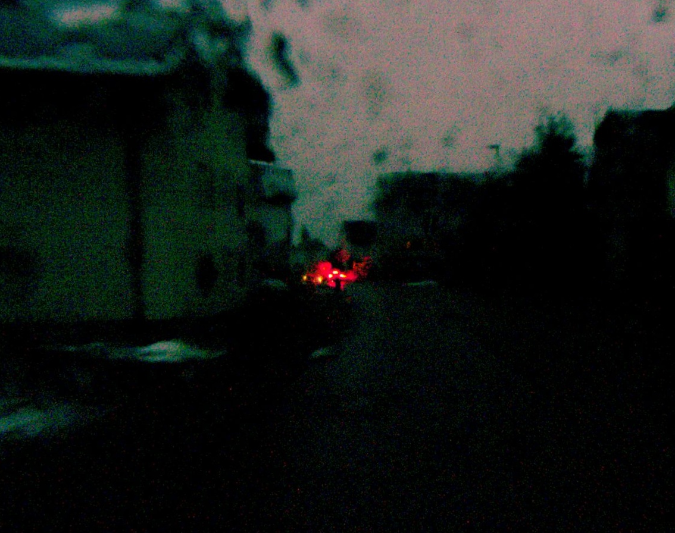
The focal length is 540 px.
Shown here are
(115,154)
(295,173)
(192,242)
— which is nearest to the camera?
(115,154)

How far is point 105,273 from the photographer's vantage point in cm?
1357

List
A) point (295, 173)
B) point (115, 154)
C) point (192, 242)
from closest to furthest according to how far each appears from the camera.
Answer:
1. point (115, 154)
2. point (192, 242)
3. point (295, 173)

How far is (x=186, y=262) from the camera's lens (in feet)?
46.0

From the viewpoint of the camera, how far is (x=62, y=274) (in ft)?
44.6

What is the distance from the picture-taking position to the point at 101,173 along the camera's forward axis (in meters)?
13.5

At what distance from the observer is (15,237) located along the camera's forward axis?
13634mm

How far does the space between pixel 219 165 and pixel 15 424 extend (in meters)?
12.0

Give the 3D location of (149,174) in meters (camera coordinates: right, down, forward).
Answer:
(-4.15, -2.10, 13.42)

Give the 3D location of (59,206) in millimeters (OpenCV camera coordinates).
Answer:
(-6055, -1325, 13516)

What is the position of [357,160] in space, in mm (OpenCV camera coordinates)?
(2963, -13528, 70638)

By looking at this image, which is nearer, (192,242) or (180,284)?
(180,284)

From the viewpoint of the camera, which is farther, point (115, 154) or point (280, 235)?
point (280, 235)

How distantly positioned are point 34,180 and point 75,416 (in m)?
8.13

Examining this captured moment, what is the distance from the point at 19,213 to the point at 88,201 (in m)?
1.45

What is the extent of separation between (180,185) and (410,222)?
186ft

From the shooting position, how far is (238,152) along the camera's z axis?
20.6m

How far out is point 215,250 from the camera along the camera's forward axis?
55.4 feet

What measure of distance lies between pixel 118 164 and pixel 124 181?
0.38m

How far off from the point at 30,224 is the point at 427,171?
63.1 meters

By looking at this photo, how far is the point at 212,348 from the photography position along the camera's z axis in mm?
12507

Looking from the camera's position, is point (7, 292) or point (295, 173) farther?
point (295, 173)

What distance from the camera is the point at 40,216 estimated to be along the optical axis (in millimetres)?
13544
